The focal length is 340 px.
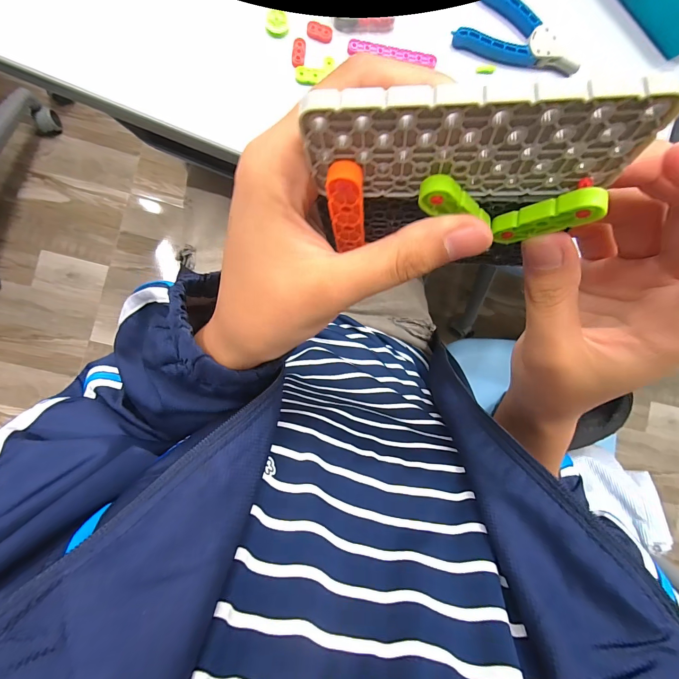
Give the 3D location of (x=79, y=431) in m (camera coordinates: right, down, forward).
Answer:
(-0.191, 0.068, 0.248)

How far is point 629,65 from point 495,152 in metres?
0.47

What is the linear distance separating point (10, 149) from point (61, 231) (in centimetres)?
22.1

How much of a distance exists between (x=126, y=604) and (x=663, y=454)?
145.7cm

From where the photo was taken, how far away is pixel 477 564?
0.17m

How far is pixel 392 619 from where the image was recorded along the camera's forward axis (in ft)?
0.47

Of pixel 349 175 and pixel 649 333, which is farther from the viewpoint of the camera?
pixel 649 333

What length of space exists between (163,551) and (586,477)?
60.5cm

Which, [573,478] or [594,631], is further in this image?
[573,478]

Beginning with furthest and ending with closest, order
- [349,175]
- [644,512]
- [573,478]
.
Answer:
[644,512] > [573,478] > [349,175]

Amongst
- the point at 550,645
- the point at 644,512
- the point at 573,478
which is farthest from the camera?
the point at 644,512

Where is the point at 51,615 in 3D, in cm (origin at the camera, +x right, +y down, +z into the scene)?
(-9.0, 8.7, 10.6)

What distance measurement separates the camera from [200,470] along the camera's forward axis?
0.469 feet

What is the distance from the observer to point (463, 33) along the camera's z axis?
12.74 inches

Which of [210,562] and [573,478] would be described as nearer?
[210,562]

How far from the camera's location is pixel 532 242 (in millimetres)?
129

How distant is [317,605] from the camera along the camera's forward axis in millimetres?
142

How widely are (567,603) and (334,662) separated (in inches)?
3.97

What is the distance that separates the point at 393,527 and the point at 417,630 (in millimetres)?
44

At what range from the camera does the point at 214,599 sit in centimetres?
12.7

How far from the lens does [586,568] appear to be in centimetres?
14.8

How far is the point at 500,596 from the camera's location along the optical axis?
153mm

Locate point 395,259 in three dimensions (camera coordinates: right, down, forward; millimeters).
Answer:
(20, -28, 119)
